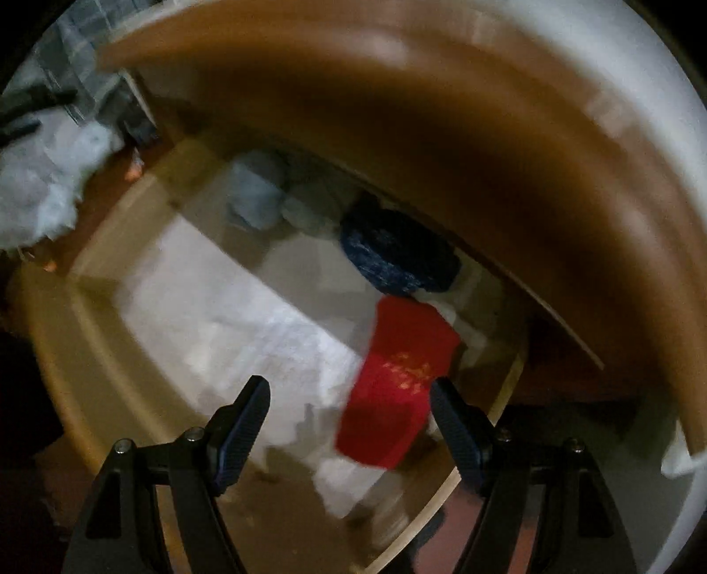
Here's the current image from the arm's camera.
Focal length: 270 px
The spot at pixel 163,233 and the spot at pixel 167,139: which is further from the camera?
the spot at pixel 163,233
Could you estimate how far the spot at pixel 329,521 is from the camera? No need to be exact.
17 cm
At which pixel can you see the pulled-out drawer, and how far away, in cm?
146,336, 21 cm
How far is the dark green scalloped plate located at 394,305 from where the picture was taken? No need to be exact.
I don't see any dark green scalloped plate in this image.
